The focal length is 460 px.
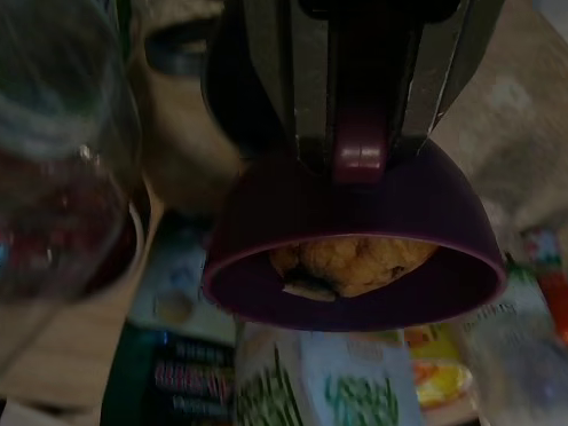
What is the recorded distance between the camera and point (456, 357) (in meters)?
0.325

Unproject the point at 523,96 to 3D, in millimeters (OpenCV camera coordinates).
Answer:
(147, -71, 267)

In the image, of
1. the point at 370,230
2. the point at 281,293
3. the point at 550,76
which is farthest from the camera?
the point at 550,76

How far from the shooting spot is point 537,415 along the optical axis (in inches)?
10.31

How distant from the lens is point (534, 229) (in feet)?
1.234

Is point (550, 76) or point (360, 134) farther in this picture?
point (550, 76)

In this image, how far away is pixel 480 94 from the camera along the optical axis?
0.868 ft

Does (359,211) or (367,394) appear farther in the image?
(367,394)

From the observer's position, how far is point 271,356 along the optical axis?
0.234 metres

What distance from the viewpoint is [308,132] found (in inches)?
3.19

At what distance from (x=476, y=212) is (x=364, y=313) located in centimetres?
8.6

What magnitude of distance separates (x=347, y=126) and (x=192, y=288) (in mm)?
245

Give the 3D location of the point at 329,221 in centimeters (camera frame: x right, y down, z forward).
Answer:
(0.9, 0.2, 9.2)

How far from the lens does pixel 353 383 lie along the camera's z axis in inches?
8.21

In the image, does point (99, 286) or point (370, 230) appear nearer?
point (370, 230)

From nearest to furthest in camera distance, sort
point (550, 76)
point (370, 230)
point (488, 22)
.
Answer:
point (488, 22) → point (370, 230) → point (550, 76)

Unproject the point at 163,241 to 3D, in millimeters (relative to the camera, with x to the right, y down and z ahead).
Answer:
(-87, 20, 335)

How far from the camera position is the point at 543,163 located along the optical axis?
0.312 metres

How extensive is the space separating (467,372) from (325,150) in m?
0.295

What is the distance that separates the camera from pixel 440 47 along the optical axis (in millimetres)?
65

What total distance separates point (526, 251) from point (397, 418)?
0.240 metres

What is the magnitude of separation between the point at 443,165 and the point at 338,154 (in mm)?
46
